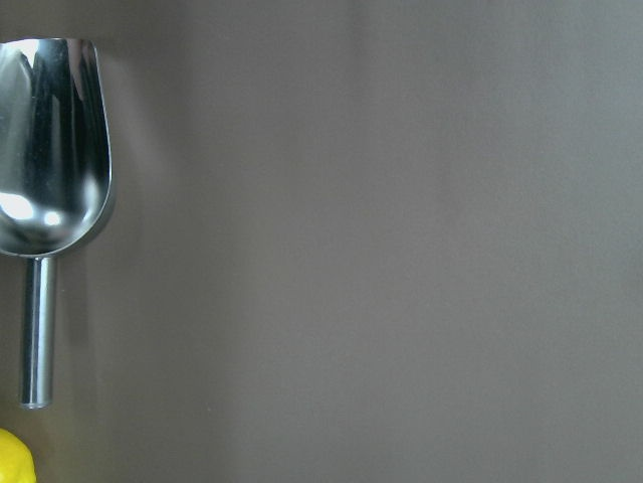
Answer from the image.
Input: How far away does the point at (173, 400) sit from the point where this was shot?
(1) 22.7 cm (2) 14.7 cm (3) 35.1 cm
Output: (3) 35.1 cm
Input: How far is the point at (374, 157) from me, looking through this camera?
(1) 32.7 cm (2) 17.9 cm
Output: (1) 32.7 cm
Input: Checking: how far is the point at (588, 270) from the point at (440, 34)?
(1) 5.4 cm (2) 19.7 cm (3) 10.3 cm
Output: (2) 19.7 cm
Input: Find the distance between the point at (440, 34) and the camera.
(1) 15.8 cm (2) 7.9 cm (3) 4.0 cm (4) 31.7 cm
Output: (4) 31.7 cm
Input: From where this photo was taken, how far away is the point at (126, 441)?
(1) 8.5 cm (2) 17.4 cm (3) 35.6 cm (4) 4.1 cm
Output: (3) 35.6 cm
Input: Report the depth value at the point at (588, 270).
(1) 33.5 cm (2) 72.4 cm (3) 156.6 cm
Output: (1) 33.5 cm
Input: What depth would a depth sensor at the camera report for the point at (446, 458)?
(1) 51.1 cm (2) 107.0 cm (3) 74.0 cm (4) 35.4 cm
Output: (4) 35.4 cm
